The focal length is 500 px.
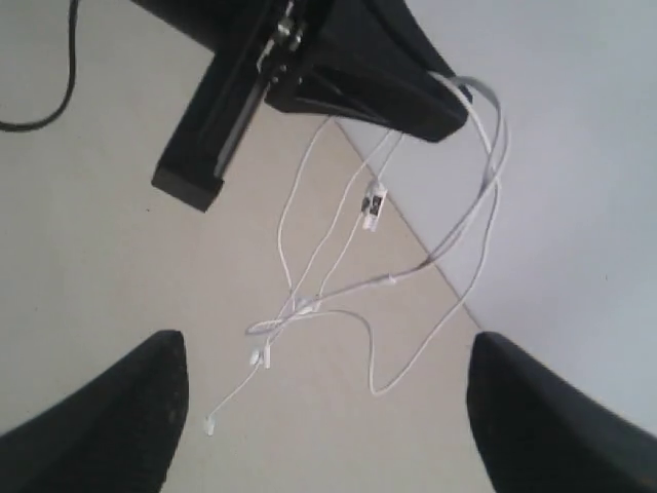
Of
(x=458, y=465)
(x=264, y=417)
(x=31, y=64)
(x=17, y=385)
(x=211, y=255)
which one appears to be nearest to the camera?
(x=17, y=385)

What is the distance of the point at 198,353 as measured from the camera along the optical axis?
0.47m

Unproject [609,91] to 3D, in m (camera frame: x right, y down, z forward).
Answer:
(0.246, -0.117, 0.445)

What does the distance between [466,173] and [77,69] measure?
497mm

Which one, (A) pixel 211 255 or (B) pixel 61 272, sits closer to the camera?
(B) pixel 61 272

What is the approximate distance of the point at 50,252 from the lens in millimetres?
479

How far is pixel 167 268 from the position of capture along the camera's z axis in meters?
0.51

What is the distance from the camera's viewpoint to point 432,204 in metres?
0.64

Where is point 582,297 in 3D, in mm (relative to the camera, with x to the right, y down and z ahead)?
(249, 69, 498)

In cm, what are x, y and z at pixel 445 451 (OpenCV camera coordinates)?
(11.4, 21.7, 49.3)

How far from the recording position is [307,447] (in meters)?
0.45

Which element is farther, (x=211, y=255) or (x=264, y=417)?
(x=211, y=255)

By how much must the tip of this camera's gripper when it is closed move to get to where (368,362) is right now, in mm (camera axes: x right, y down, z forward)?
(43, 108, 405)

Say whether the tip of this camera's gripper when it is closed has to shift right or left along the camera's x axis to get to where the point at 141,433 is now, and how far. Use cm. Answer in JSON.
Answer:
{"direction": "left", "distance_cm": 3.3}

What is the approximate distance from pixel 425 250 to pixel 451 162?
0.12 metres

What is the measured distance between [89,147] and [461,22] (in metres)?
0.43

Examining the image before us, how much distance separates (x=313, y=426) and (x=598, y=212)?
327 millimetres

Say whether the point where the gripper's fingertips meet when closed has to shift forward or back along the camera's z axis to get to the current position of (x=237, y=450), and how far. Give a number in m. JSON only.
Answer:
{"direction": "forward", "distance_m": 0.306}

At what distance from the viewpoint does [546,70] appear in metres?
0.49

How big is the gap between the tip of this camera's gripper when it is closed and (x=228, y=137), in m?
0.07

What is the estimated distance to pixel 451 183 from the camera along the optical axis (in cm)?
61.2

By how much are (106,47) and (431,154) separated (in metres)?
0.46

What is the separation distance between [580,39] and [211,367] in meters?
0.44

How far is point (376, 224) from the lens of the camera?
662 mm

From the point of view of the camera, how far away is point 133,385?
0.09 metres

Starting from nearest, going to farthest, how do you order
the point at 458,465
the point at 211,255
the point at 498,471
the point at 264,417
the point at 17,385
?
1. the point at 498,471
2. the point at 17,385
3. the point at 264,417
4. the point at 458,465
5. the point at 211,255

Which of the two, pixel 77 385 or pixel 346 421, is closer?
pixel 77 385
